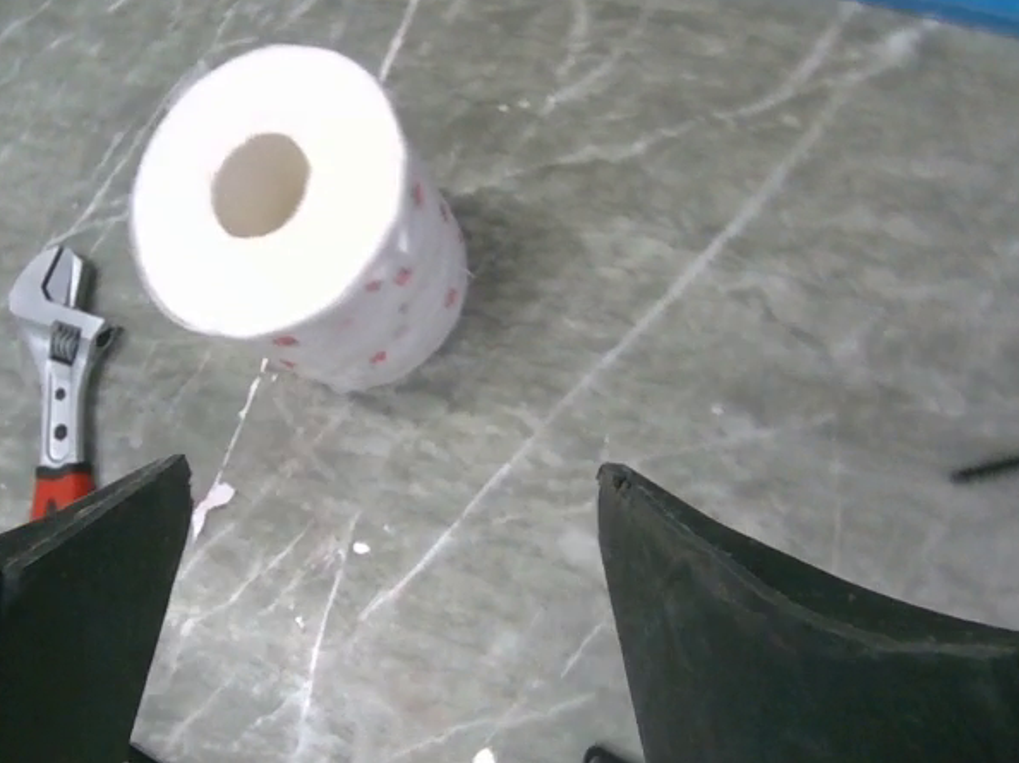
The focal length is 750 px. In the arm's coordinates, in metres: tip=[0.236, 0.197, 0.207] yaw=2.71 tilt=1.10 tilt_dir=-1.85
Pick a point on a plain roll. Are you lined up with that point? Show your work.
Plain roll: at (294, 230)
Spot straight below the gripper: (536, 510)
Error right in the picture ≈ -0.064 m
Error up in the picture ≈ 0.093 m
Picture right, in the arm's axes = (cos(yaw), sin(yaw)) = (cos(2.71), sin(2.71)) = (-0.908, 0.418)
Picture up, in the arm's axes = (-sin(yaw), cos(yaw)) = (-0.418, -0.908)
Move = error right × picture right + error up × picture up = -0.064 × (-0.908, 0.418) + 0.093 × (-0.418, -0.908) = (0.019, -0.111) m
Target = tip + move = (0.236, 0.197) + (0.019, -0.111) = (0.255, 0.086) m
Length of the move = √(0.019² + (-0.111)²) = 0.113 m
Lined up (within 0.02 m)? 0.113 ≥ 0.02, so no
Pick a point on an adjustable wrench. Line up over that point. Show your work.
Adjustable wrench: at (67, 335)
Spot straight below the gripper: (536, 510)
Error right in the picture ≈ -0.247 m
Error up in the picture ≈ 0.094 m
Picture right, in the arm's axes = (cos(yaw), sin(yaw)) = (cos(2.71), sin(2.71)) = (-0.908, 0.418)
Picture up, in the arm's axes = (-sin(yaw), cos(yaw)) = (-0.418, -0.908)
Move = error right × picture right + error up × picture up = -0.247 × (-0.908, 0.418) + 0.094 × (-0.418, -0.908) = (0.185, -0.189) m
Target = tip + move = (0.236, 0.197) + (0.185, -0.189) = (0.421, 0.008) m
Length of the move = √(0.185² + (-0.189)²) = 0.264 m
Lined up before the move (within 0.02 m)? 0.264 ≥ 0.02, so no
